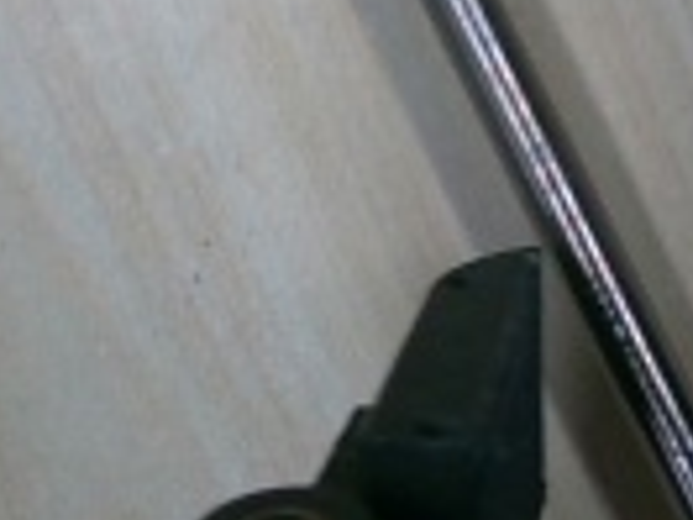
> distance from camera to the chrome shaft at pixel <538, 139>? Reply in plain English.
11.9 centimetres.
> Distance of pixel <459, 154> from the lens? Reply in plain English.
Around 12.3 centimetres.
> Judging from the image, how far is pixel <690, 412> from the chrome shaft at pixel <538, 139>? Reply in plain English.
roughly 3.3 centimetres
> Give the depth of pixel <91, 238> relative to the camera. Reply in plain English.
Estimated at 13.1 centimetres.
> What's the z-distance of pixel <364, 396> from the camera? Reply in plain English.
Somewhere near 12.6 centimetres.
